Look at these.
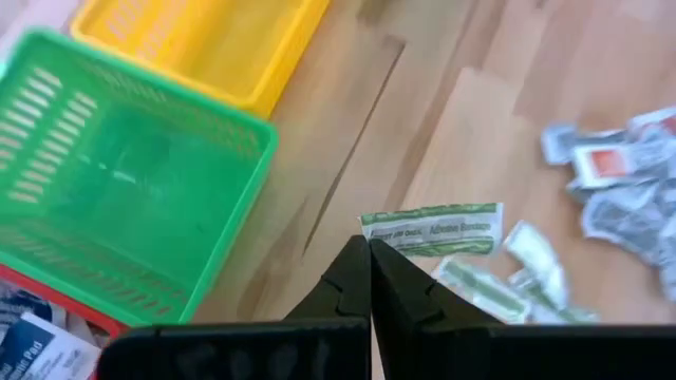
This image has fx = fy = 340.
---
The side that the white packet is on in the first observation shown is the right.
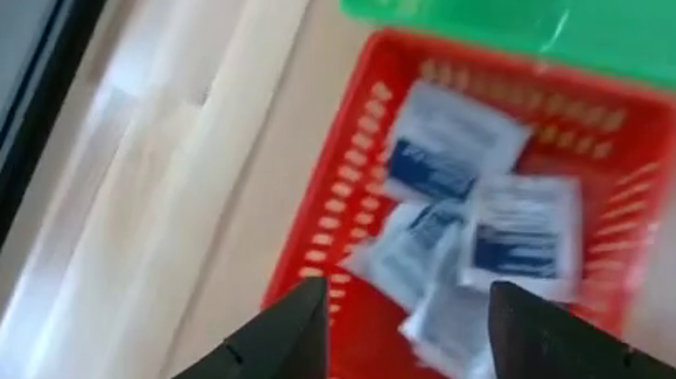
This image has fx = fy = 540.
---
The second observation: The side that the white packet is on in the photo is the right.
